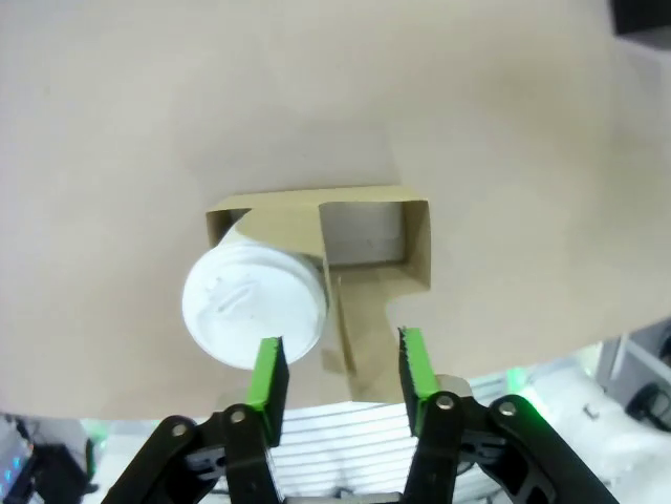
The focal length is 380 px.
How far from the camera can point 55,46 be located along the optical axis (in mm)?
297

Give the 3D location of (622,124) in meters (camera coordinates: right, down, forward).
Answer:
(0.377, -0.175, 0.376)

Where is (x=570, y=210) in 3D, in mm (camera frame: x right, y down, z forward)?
(290, -58, 404)

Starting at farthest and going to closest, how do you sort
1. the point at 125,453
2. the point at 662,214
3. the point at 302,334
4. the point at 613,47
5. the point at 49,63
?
the point at 125,453 → the point at 662,214 → the point at 613,47 → the point at 49,63 → the point at 302,334

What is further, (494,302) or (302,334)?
(494,302)

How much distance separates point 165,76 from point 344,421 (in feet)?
1.931

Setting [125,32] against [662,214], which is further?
[662,214]

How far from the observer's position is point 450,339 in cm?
44.0

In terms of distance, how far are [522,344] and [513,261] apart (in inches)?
4.82

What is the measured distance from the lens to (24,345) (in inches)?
15.55

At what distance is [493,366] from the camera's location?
45.9cm

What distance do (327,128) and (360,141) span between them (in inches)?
1.35

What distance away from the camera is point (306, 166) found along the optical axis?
1.204ft

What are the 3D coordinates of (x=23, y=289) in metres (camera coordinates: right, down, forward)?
(-0.404, 0.041, 0.373)

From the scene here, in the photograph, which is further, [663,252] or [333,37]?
[663,252]

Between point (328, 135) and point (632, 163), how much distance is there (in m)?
0.412

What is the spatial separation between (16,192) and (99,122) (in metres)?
0.151

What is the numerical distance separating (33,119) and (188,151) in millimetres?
212

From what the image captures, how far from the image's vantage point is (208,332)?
218 millimetres

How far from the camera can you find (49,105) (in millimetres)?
317

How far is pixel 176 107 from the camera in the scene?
1.107 feet

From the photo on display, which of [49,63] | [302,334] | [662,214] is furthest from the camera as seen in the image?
[662,214]

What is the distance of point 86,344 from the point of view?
1.318ft
